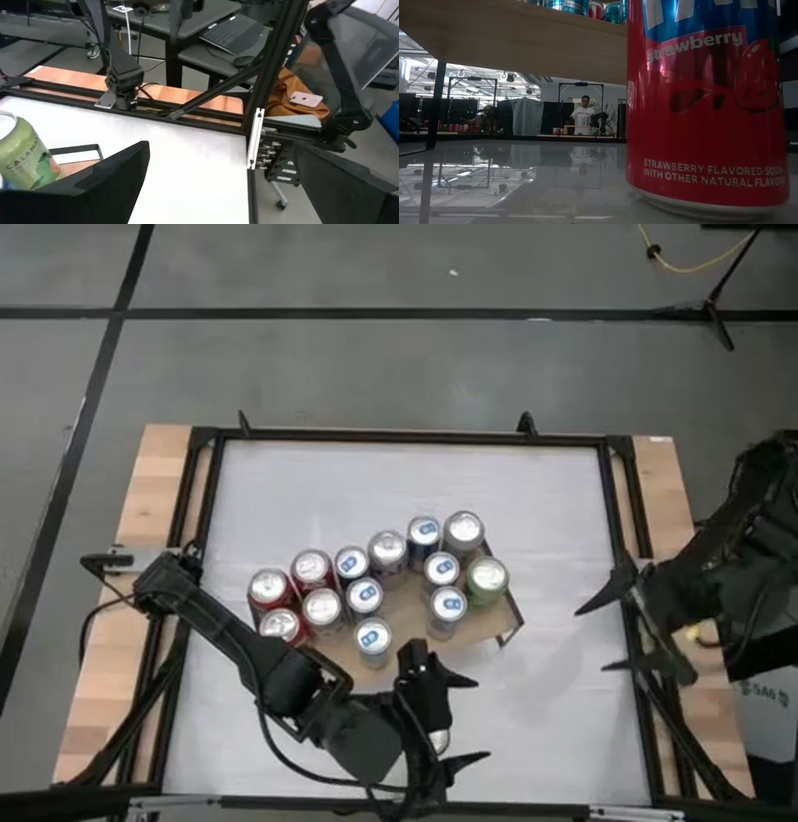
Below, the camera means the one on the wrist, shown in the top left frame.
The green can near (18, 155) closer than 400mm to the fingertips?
Yep.

